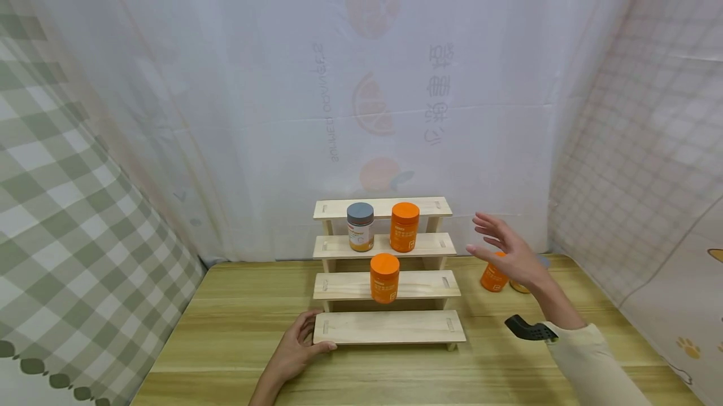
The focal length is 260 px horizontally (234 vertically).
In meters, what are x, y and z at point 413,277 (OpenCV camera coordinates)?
(0.124, 0.178, 0.566)

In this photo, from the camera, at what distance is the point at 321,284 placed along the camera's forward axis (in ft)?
1.835

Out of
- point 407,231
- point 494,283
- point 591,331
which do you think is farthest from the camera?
point 494,283

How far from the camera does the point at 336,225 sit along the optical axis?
2.221 ft

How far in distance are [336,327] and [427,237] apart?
283mm

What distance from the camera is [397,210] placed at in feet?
1.652

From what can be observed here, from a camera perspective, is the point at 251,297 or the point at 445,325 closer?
the point at 445,325

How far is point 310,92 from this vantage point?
1.605ft

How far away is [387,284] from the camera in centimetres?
47.0

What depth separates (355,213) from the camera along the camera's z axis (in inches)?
19.92

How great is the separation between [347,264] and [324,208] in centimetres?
23.9

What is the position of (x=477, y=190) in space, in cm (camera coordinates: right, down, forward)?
(29.4, -3.1, 63.5)

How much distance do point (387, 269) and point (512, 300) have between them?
0.377 m

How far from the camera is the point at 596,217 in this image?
0.593 metres

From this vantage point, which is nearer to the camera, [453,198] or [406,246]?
[406,246]

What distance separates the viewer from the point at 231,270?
732 millimetres

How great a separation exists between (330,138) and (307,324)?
44.2cm

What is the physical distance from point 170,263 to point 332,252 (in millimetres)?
379

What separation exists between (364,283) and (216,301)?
38.9 centimetres

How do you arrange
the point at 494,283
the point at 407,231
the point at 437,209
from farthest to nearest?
the point at 494,283 → the point at 437,209 → the point at 407,231

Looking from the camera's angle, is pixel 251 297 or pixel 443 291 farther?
pixel 251 297

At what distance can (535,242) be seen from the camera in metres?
0.711

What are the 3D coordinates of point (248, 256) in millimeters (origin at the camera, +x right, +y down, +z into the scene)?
(-307, 171, 755)
